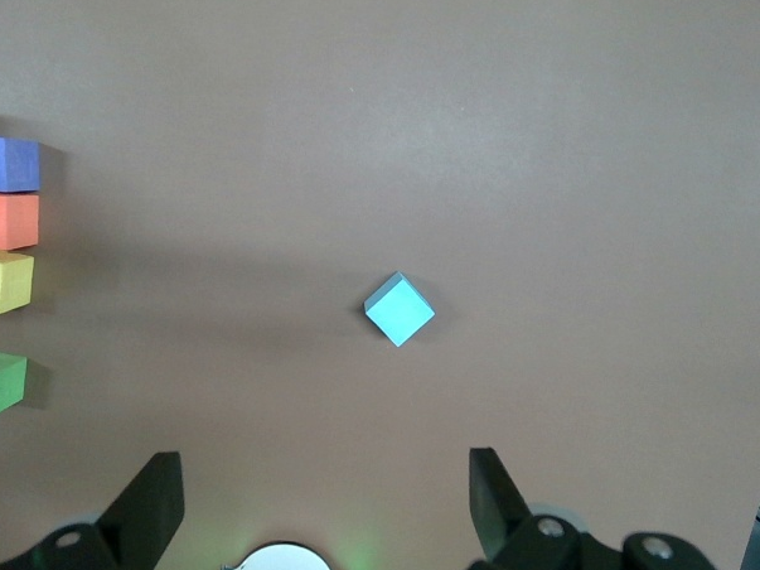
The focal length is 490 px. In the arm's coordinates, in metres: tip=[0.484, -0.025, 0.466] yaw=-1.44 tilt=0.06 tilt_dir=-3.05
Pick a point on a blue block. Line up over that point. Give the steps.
Blue block: at (397, 307)
Where the gripper would land: (348, 260)
Offset right in the image ≈ 0.058 m
Offset up in the image ≈ -0.048 m
Image right, in the arm's axes = (cos(yaw), sin(yaw)) = (cos(-1.44), sin(-1.44)) = (0.130, -0.991)
Image up, in the arm's axes = (-sin(yaw), cos(yaw)) = (0.991, 0.130)
Move = offset right · image right + offset up · image up = 0.058 · (0.130, -0.991) + (-0.048) · (0.991, 0.130) = (-0.040, -0.064) m
New position = tip + move = (0.484, -0.025) + (-0.040, -0.064) = (0.444, -0.089) m
Length of the move = √((-0.040)² + (-0.064)²) = 0.075 m
Lined up before moving (within 0.02 m)? 0.075 ≥ 0.02, so no
